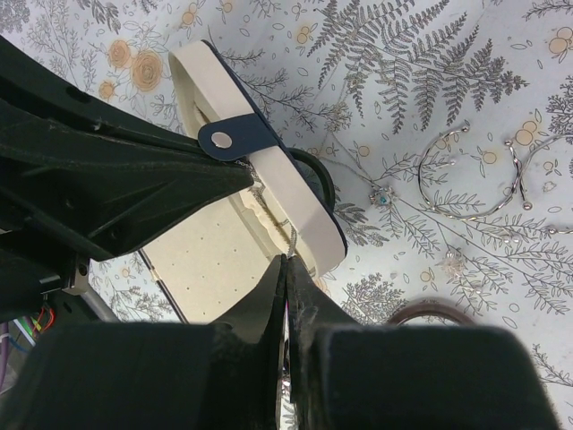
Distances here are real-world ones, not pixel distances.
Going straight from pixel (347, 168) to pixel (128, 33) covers 26.2 centimeters.
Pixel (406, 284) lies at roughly 27.1 centimeters from the camera.
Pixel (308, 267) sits 18.3 centimeters from the camera.
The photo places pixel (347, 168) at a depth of 28.0 centimeters.
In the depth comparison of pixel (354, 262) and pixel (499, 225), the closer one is pixel (499, 225).
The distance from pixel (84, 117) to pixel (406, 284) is 23.6 centimeters.
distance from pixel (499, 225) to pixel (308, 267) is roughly 15.3 centimeters
